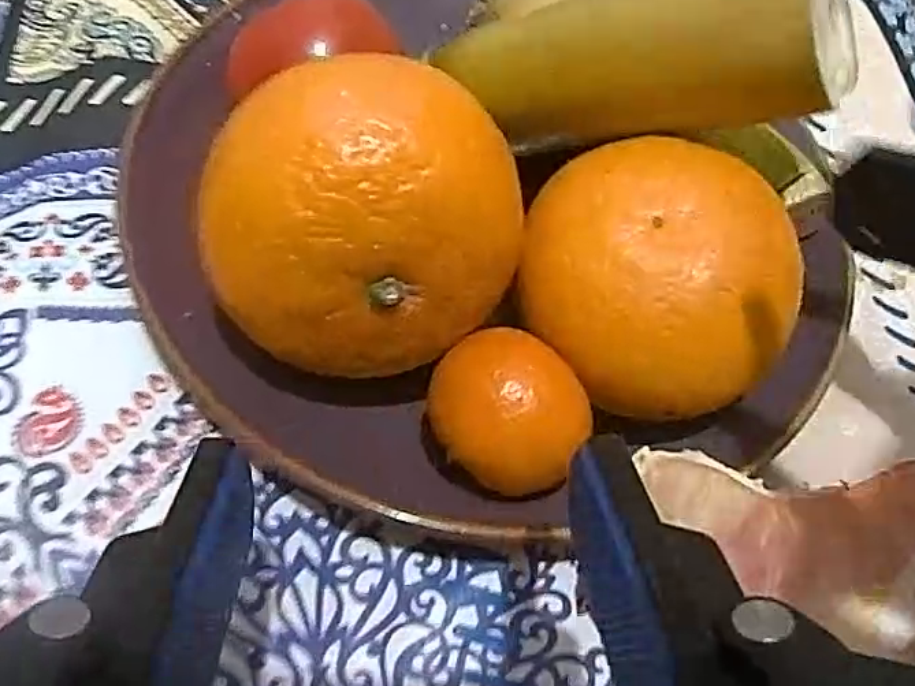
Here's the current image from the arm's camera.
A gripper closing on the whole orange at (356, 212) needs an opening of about 6.4 centimetres.
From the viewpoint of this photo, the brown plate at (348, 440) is 17.1 centimetres away.
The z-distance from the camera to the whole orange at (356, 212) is 15.1 centimetres.
